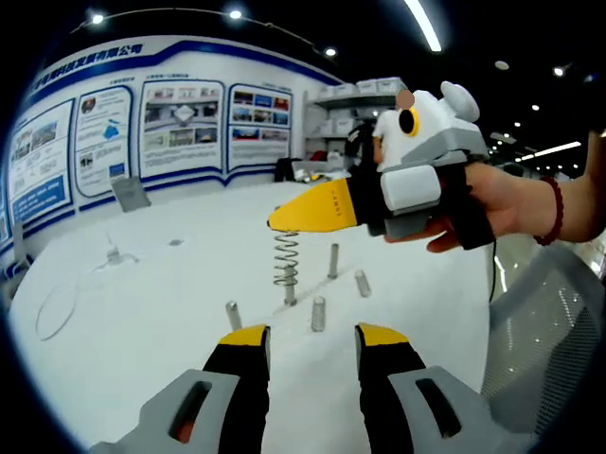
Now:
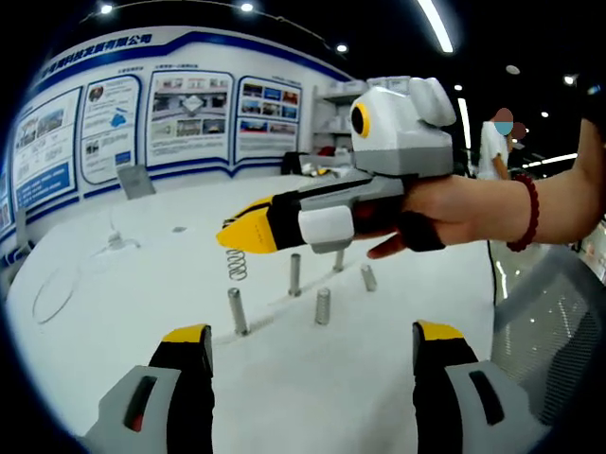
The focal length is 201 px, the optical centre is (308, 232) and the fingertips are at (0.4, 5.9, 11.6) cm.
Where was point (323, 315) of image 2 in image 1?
[319, 323]
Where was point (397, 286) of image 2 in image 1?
[391, 290]
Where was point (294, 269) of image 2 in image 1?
[289, 279]
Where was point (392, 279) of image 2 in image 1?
[386, 283]
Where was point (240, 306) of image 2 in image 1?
[238, 319]
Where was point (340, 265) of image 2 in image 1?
[334, 272]
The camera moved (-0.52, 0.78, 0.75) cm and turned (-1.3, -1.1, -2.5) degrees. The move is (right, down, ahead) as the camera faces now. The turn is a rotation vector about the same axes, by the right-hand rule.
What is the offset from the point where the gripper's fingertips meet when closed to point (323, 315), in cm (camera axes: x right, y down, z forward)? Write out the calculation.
Match in image 1: (319, 323)
Lens distortion: small
Corrected for the turn = (319, 323) rotated by (1.3, 1.1, 2.5) degrees = (319, 318)
Parallax in x = 319 − 323 = -4 px, too small to triangulate
Depth by eye ≈ 21.3 cm
Right of the camera ≈ 1.7 cm
Down from the camera ≈ 9.5 cm
From the fingertips = (right, down, depth) − fingertips = (1.7, 9.5, 21.3) − (0.4, 5.9, 11.6) = (1.3, 3.6, 9.7) cm
Is that point where the fingertips would close? no
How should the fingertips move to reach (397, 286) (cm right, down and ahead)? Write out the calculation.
Match in image 1: (391, 290)
Lens distortion: small
Corrected for the turn = (391, 290) rotated by (1.3, 1.1, 2.5) degrees = (392, 289)
Parallax in x = 392 − 397 = -5 px, too small to triangulate
Depth by eye ≈ 27.7 cm
Right of the camera ≈ 13.4 cm
Down from the camera ≈ 8.2 cm
From the fingertips = (right, down, depth) − fingertips = (13.4, 8.2, 27.7) − (0.4, 5.9, 11.6) = (13.0, 2.3, 16.1) cm
Is that point where the fingertips would close? no
